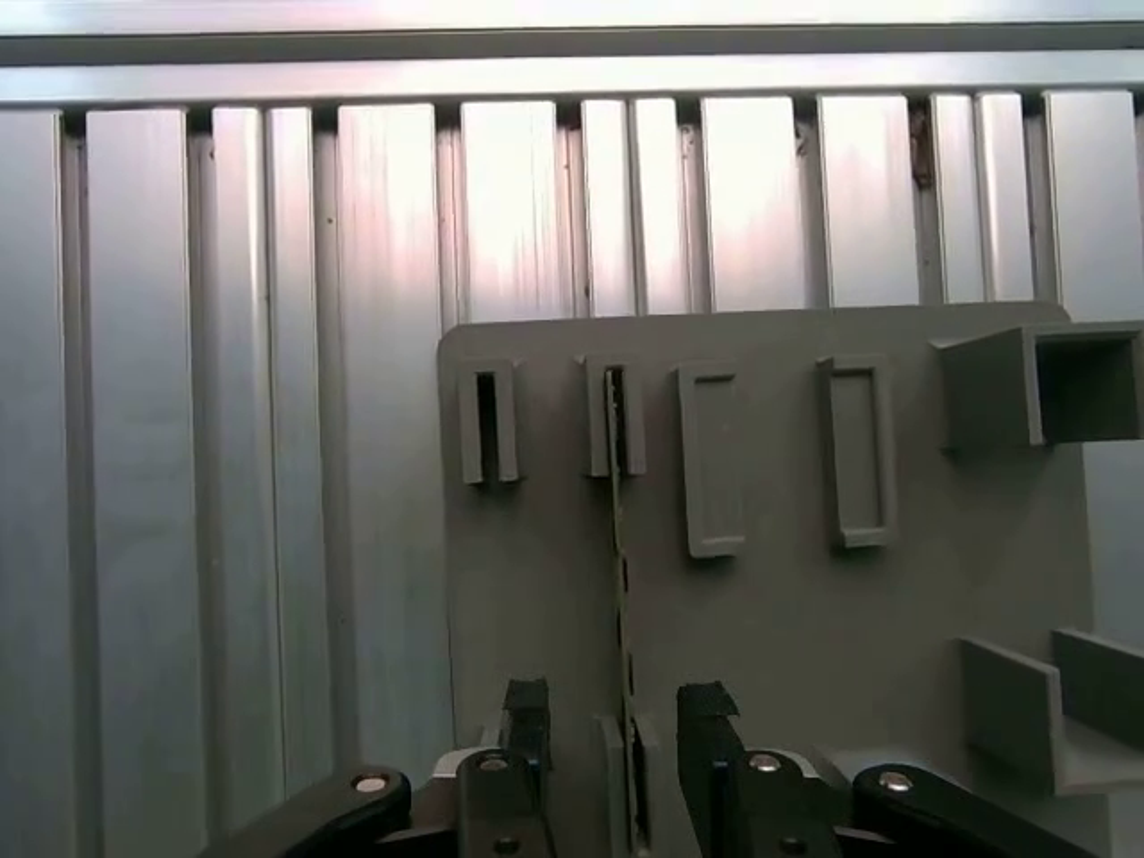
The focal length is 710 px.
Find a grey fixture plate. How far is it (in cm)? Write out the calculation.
Position in the image: (855, 544)
Opposite edges: (452, 602), (1089, 575)
Apparent size = √((1089 − 452)² + (602 − 575)²) = 638 px
Physical size ≈ 20.5 cm
Distance = focal length × physical size / apparent size = 710 × 20.5 / 638 = 22.8 cm
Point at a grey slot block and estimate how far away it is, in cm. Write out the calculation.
Position in the image: (851, 379)
Opposite edges: (853, 357), (865, 546)
Apparent size = √((865 − 853)² + (546 − 357)²) = 189 px
Physical size ≈ 5.7 cm
Distance = focal length × physical size / apparent size = 710 × 5.7 / 189 = 21.4 cm
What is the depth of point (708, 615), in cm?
22.1
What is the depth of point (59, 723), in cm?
21.7
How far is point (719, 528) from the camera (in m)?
0.212
